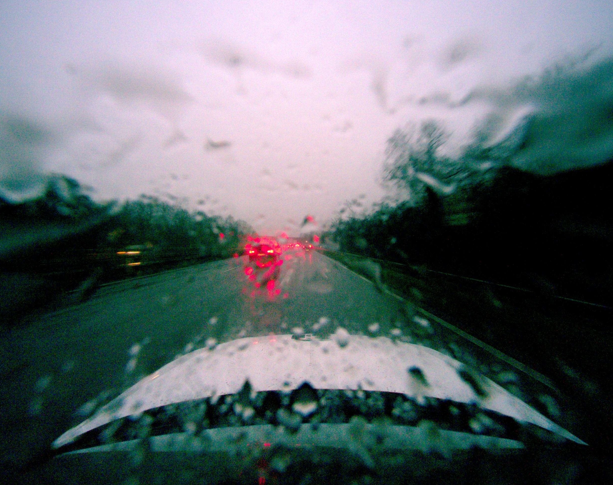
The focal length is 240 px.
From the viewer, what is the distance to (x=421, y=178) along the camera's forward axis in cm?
663

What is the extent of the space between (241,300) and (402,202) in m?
5.35

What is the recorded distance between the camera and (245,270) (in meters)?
15.3

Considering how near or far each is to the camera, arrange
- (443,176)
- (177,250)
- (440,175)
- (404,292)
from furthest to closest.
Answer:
(177,250), (404,292), (443,176), (440,175)

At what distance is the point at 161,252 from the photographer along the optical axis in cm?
1714

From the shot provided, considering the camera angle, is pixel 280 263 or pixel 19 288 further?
pixel 280 263

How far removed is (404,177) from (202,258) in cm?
2119

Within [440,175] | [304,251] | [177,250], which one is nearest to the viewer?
[440,175]

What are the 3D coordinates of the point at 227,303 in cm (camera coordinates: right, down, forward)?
(-209, 160, 640)

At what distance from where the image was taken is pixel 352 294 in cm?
720

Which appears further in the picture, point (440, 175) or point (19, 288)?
point (19, 288)

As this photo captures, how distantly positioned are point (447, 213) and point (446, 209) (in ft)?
0.35

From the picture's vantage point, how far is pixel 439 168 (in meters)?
6.41

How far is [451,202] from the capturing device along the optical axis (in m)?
6.43

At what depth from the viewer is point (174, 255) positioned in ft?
60.3

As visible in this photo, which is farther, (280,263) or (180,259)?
(180,259)

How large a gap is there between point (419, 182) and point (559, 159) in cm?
574

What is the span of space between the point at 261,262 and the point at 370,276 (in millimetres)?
7236

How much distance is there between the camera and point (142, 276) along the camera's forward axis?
12107mm

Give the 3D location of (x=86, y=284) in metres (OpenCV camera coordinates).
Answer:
(-9.03, 1.73, 9.98)

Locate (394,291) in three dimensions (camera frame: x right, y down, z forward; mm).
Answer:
(2634, 1463, 7186)

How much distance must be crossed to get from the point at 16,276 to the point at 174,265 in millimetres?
9235

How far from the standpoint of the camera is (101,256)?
12178 millimetres
